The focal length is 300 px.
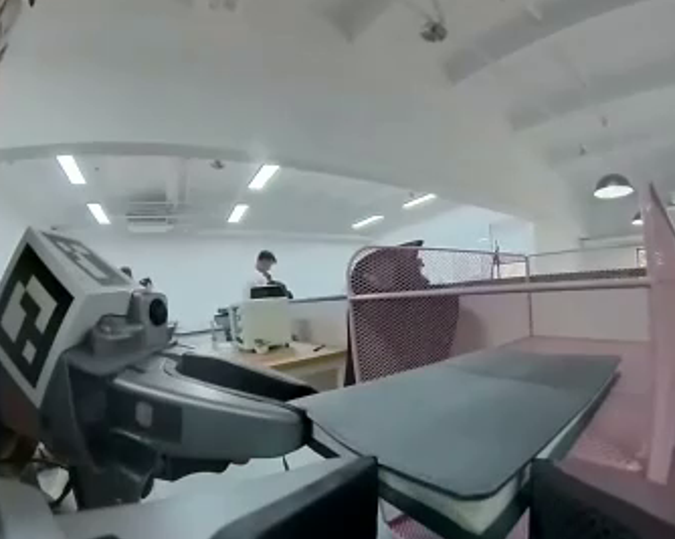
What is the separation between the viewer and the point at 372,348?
273mm

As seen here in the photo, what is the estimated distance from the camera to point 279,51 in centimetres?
260.5

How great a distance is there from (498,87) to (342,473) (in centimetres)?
430.4

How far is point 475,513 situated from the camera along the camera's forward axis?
0.206 ft

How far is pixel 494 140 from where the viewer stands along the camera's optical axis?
148.88 inches

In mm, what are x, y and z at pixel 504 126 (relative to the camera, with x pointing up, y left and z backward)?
(2153, -2200, -3781)

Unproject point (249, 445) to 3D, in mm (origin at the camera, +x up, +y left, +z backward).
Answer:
(-82, 47, -141)

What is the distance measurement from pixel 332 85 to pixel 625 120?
12.330 feet

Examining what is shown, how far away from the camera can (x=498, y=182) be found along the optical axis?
393.4 cm

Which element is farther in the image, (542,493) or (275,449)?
(275,449)

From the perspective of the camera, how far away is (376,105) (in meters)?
3.068

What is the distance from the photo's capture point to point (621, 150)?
315.5cm

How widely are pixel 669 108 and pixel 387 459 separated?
501.9 centimetres

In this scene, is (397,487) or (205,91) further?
(205,91)

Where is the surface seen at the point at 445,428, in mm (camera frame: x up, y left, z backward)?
(-63, -39, -105)

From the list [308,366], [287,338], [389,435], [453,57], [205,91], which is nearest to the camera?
[389,435]

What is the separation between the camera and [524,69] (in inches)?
111.49

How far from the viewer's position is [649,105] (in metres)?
2.350

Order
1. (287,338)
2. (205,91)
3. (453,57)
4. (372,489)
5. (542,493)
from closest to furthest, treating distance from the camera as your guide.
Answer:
1. (542,493)
2. (372,489)
3. (287,338)
4. (205,91)
5. (453,57)

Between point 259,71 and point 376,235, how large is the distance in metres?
4.190

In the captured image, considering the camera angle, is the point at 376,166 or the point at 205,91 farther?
the point at 376,166

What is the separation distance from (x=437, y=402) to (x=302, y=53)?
329.1 cm

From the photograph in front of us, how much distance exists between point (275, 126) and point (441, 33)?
1501 millimetres
